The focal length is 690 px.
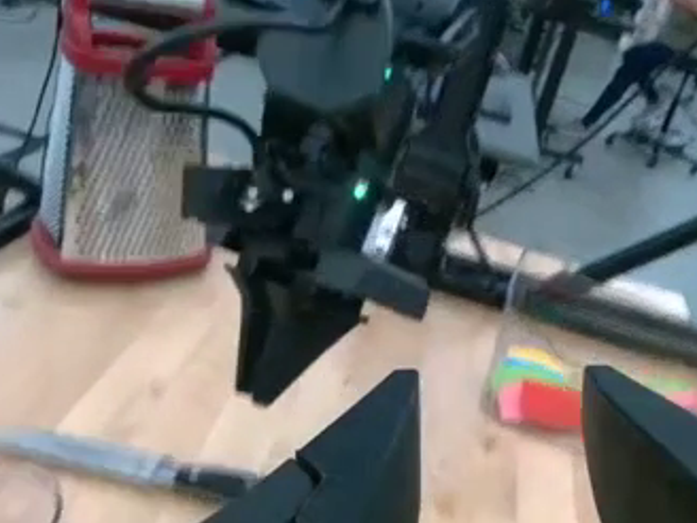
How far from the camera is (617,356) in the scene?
0.712m

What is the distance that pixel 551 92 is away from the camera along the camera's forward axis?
392.3cm

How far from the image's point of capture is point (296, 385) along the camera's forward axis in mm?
572

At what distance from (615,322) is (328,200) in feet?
1.667

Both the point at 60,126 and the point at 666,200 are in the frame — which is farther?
the point at 666,200

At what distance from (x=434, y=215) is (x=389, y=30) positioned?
1.349 ft

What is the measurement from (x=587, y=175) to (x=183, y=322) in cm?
365.2

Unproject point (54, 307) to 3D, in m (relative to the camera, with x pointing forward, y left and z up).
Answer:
(0.599, 0.240, -0.038)

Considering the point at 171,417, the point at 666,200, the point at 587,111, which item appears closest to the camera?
the point at 171,417

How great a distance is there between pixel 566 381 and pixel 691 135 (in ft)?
15.768

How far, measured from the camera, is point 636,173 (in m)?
4.145

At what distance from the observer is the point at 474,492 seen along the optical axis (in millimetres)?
506

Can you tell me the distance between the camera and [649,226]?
3.377 meters

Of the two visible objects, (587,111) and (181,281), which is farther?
(587,111)

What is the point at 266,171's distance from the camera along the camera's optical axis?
1.163 ft

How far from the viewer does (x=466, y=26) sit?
0.419 meters

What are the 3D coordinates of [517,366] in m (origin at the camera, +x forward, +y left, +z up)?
(0.626, -0.158, -0.098)

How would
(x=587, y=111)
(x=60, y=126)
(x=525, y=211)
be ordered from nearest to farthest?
(x=60, y=126), (x=525, y=211), (x=587, y=111)

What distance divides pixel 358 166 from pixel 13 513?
288mm

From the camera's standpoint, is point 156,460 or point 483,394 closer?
point 156,460

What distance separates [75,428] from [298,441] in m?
0.152

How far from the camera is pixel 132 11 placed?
573 millimetres

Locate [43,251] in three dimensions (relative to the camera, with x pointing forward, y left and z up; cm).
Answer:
(63.1, 26.2, 0.8)
